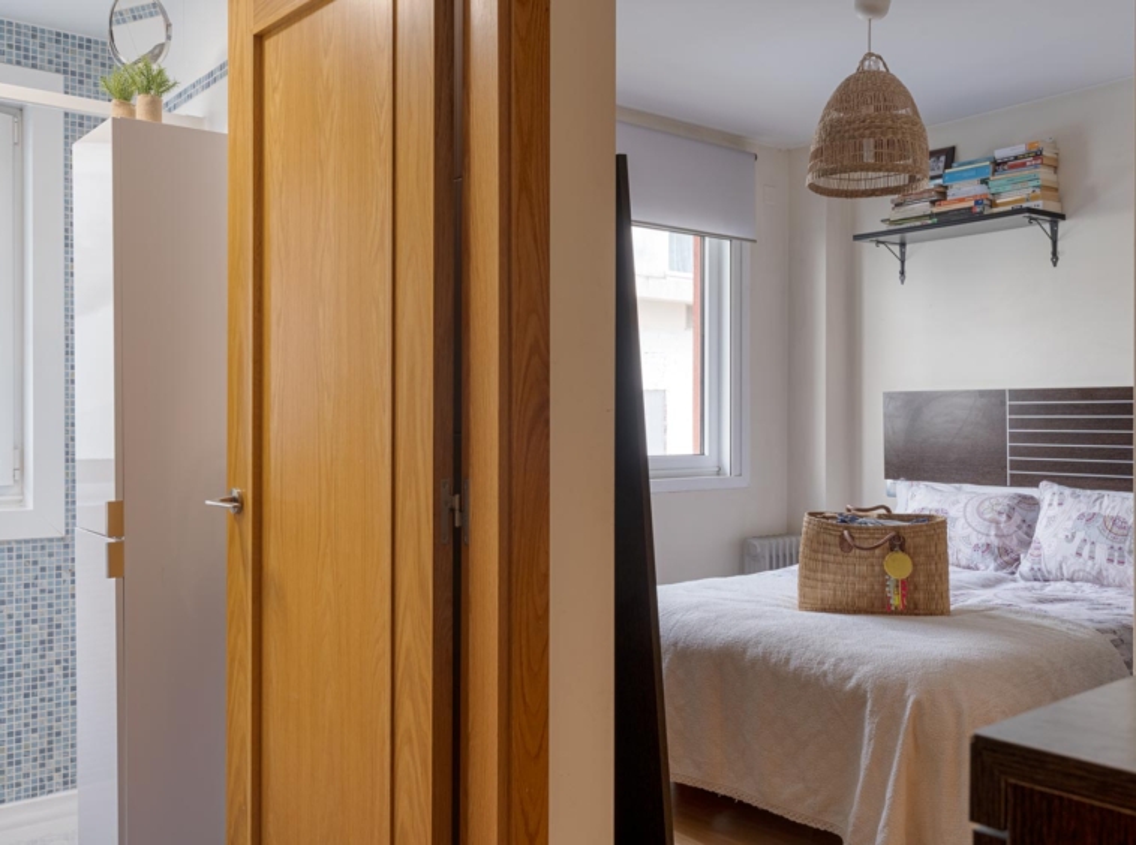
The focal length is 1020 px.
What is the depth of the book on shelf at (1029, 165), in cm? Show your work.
Endpoints: (995, 167), (1058, 161)
True span: about 26.2 cm
Span in the image = sqrt((1058 - 995)^2 + (167 - 161)^2) = 63 px
Depth = focal length * true span / span in the image = 1020 * 26.2 / 63 = 424.2 cm
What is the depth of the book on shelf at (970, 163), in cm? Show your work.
Endpoints: (951, 165), (993, 160)
True span: about 18.1 cm
Span in the image = sqrt((993 - 951)^2 + (165 - 160)^2) = 42 px
Depth = focal length * true span / span in the image = 1020 * 18.1 / 42 = 439.6 cm
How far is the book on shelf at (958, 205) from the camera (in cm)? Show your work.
Endpoints: (934, 206), (989, 204)
True span: about 23.6 cm
Span in the image = sqrt((989 - 934)^2 + (206 - 204)^2) = 55 px
Depth = focal length * true span / span in the image = 1020 * 23.6 / 55 = 437.7 cm
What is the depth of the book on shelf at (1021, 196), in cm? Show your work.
Endpoints: (992, 199), (1059, 195)
True span: about 27.4 cm
Span in the image = sqrt((1059 - 992)^2 + (199 - 195)^2) = 67 px
Depth = focal length * true span / span in the image = 1020 * 27.4 / 67 = 417.1 cm
